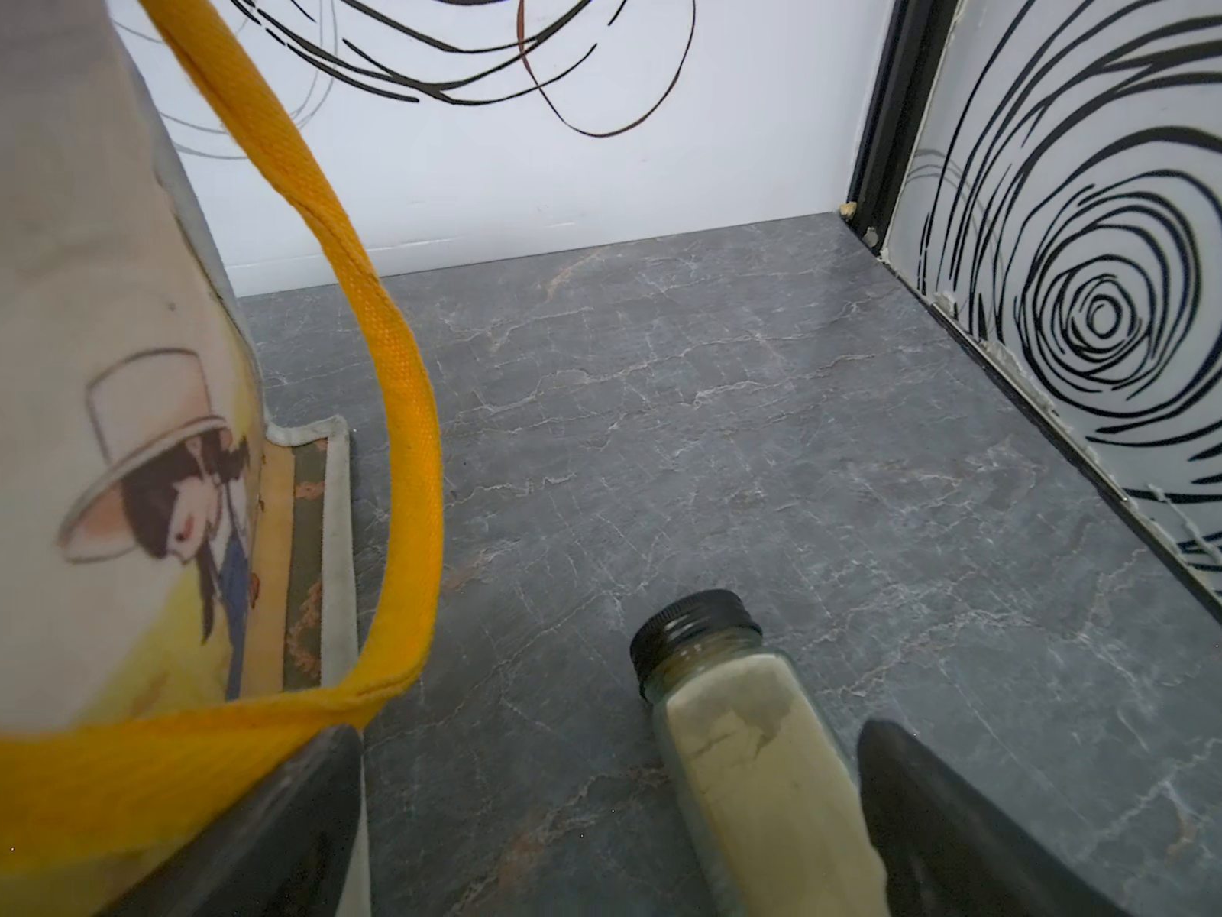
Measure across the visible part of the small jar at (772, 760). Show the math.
True span ≈ 4.4 cm
Endpoints: (677, 793), (835, 739)
Apparent span = √((835 - 677)² + (793 - 739)²) = 167 px
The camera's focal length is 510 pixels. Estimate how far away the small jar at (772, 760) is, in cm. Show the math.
Depth = focal length × true span / apparent span = 510 × 4.4 / 167 = 13.4 cm
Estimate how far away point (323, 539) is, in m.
0.238
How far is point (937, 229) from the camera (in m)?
0.390
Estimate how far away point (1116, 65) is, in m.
0.252
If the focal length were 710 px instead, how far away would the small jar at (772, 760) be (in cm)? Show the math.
Depth = focal length × true span / apparent span = 710 × 4.4 / 167 = 18.7 cm
